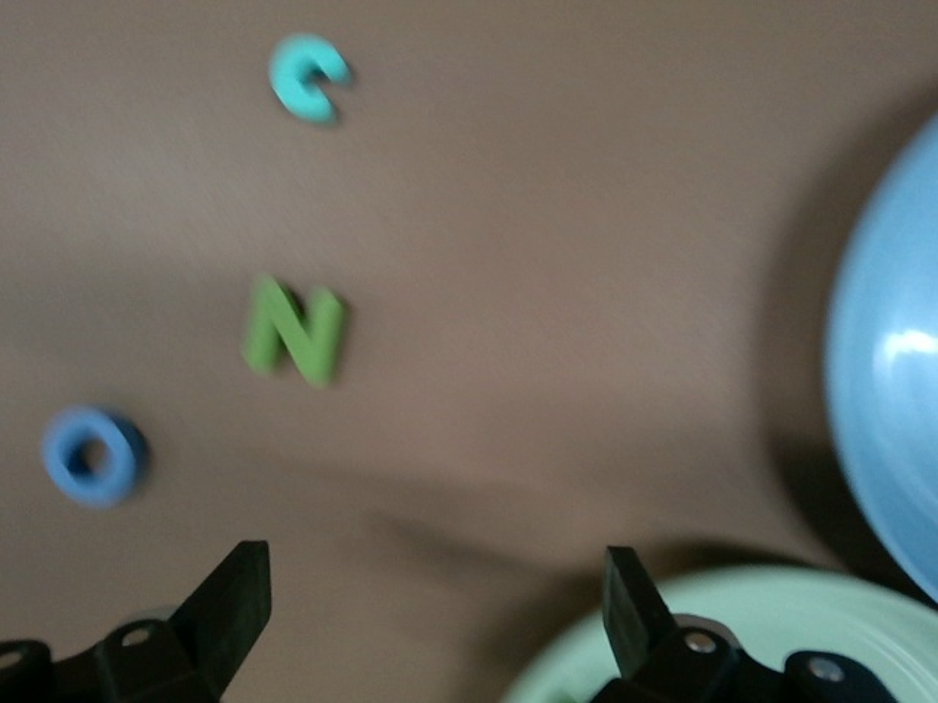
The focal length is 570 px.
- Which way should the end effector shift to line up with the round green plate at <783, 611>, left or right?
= right
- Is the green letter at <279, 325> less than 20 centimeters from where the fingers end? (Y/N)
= Y.
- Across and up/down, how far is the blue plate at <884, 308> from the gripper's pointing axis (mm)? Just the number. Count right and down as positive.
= [143, -76]
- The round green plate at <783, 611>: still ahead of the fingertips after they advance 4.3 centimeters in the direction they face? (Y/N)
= N.
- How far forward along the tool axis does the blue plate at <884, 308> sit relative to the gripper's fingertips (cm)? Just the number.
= 2.4
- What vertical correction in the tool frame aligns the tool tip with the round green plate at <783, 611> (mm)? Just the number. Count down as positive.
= 24
